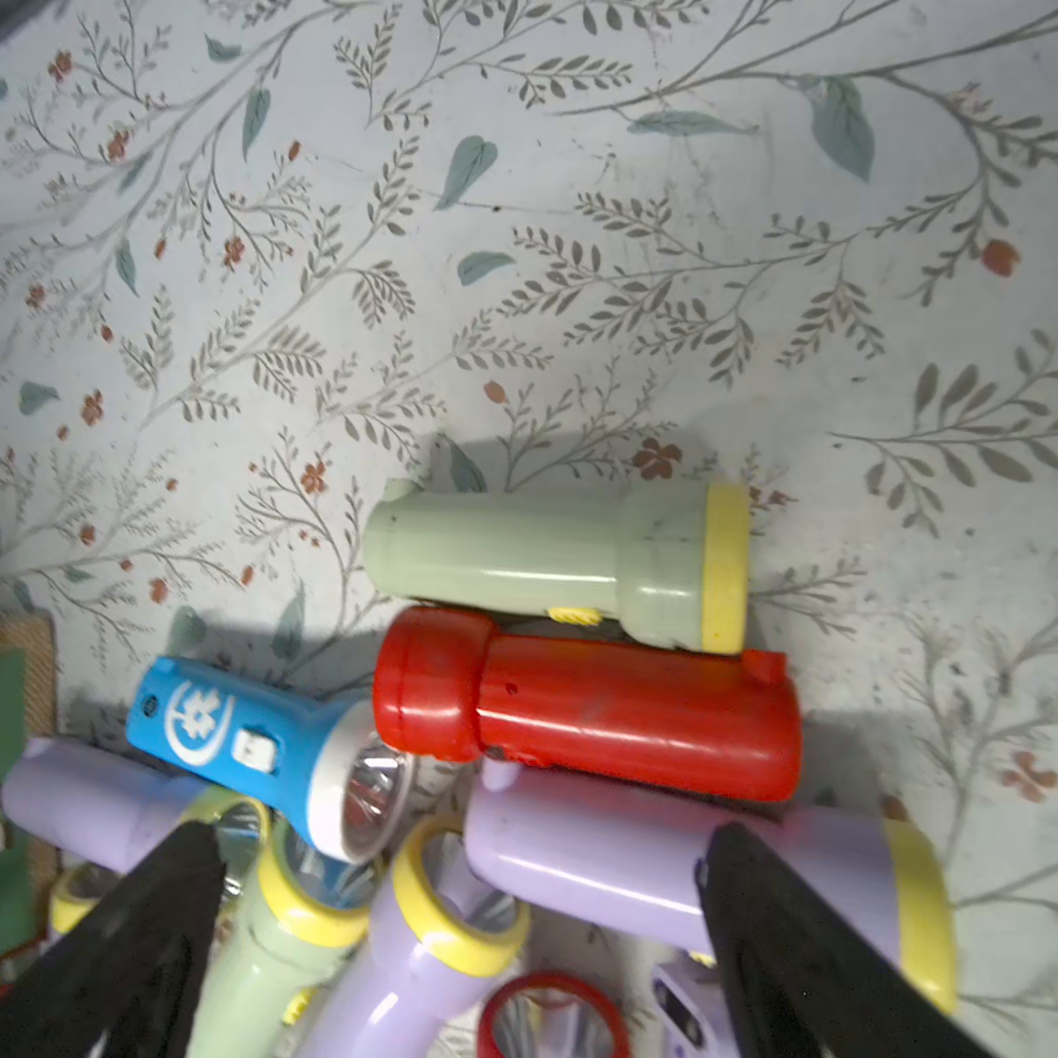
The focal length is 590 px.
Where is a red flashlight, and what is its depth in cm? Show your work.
Position in the image: (666, 718)
Edge pixels: (375, 675), (799, 731)
Size in pixels = √((799 − 375)² + (731 − 675)²) = 428 px
Real size ≈ 11.8 cm
Depth = focal length × real size / size in pixels = 590 × 11.8 / 428 = 16.3 cm
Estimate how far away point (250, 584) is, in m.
0.255
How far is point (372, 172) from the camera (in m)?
0.249
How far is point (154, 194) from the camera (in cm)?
29.5
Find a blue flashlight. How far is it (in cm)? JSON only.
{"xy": [291, 751], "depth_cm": 19.5}
